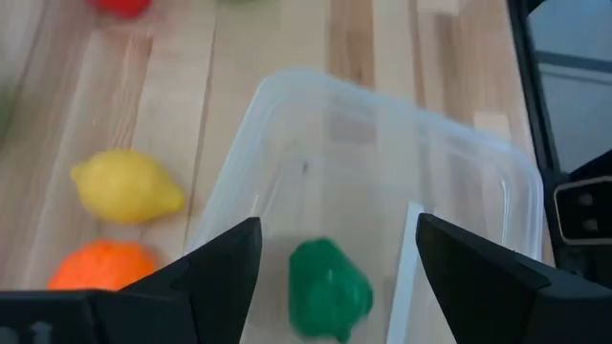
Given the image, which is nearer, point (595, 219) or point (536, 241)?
point (536, 241)

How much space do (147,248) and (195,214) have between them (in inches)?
1.39

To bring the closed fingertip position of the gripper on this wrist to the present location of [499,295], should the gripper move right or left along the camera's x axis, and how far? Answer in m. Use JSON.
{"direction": "right", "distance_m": 0.030}

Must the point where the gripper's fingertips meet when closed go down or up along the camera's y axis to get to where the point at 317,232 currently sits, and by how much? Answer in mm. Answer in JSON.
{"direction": "down", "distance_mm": 20}

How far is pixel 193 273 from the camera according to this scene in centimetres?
6.5

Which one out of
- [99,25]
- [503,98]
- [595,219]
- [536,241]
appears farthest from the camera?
[503,98]

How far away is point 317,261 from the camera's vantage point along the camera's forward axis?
0.169 metres

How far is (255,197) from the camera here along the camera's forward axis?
0.214 meters

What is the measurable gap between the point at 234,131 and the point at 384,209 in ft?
0.404

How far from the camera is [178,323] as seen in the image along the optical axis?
0.055m

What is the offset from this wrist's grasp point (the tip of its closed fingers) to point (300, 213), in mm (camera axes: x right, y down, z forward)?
(-16, 7, 106)

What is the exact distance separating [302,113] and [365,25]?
10.6cm

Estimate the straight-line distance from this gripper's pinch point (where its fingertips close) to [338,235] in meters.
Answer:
0.108

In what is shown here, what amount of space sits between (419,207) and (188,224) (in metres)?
0.163

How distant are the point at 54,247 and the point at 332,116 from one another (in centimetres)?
20.2

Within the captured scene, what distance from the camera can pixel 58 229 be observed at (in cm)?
18.9

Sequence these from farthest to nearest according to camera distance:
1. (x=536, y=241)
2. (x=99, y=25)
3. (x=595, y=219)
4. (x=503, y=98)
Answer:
(x=503, y=98), (x=99, y=25), (x=595, y=219), (x=536, y=241)

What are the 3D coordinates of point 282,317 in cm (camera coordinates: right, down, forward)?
(-1.7, 9.0, 19.5)

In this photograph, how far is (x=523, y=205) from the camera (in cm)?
17.4

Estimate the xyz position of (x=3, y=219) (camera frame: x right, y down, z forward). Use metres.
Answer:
(-0.185, 0.027, 0.186)

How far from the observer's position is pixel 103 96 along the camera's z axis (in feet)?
0.711

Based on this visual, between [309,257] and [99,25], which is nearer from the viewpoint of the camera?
[309,257]

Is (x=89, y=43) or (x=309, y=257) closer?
(x=309, y=257)

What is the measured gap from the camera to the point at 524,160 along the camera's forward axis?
0.176 metres

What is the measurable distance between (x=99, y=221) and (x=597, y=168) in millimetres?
349

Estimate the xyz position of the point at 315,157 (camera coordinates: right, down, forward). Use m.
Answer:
(0.004, -0.013, 0.229)

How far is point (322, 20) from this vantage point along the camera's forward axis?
0.870 ft
